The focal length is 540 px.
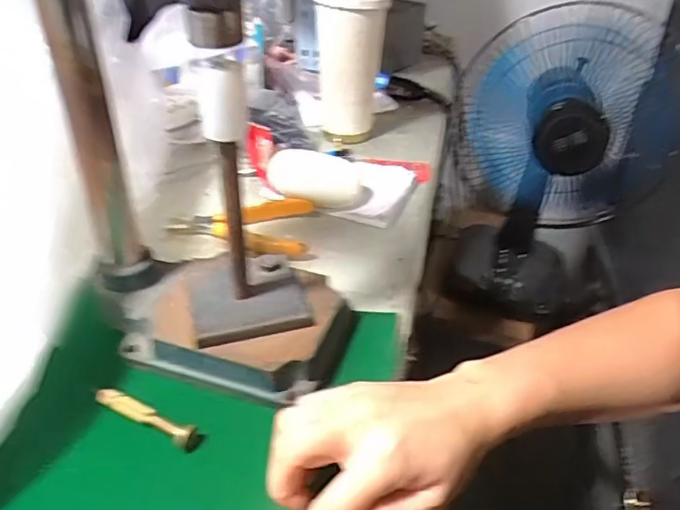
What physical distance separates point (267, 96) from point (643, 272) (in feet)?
3.24

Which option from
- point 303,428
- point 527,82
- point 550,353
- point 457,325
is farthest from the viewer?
point 457,325

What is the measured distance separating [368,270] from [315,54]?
1.710ft

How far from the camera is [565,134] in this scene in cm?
73.4

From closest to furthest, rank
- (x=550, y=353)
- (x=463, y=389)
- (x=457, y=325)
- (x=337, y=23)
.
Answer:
(x=463, y=389) → (x=550, y=353) → (x=337, y=23) → (x=457, y=325)

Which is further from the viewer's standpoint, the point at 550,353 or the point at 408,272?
the point at 408,272

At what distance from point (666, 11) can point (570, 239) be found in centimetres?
47.8

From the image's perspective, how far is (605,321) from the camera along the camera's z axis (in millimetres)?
409

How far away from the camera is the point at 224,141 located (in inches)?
12.29

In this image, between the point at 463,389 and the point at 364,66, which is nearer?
the point at 463,389

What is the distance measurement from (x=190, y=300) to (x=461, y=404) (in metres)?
0.20

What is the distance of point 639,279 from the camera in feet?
4.04

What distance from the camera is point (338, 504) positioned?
27.6cm

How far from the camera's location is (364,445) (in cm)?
28.5

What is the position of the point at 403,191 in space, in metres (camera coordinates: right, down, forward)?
(0.070, -0.071, 0.595)

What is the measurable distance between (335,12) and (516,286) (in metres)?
0.55

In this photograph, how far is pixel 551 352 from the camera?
0.38m

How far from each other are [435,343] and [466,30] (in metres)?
0.72

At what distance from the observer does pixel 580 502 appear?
110.7 centimetres

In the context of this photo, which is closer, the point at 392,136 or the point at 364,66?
the point at 364,66

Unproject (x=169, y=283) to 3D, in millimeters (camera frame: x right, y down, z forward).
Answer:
(-131, 21, 419)

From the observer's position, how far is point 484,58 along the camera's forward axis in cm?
77.4

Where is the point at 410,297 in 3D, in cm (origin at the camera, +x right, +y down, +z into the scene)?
(6.1, 3.6, 46.3)
